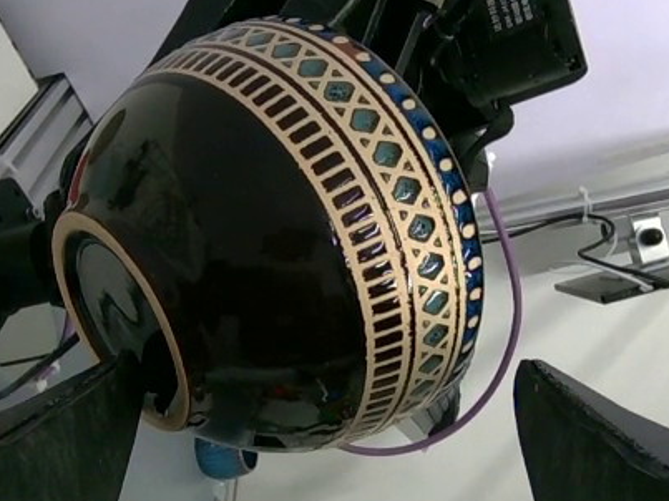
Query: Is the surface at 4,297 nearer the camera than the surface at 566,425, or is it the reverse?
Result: The surface at 566,425
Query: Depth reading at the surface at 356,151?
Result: Approx. 4.9 inches
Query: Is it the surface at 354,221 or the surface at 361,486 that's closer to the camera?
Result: The surface at 354,221
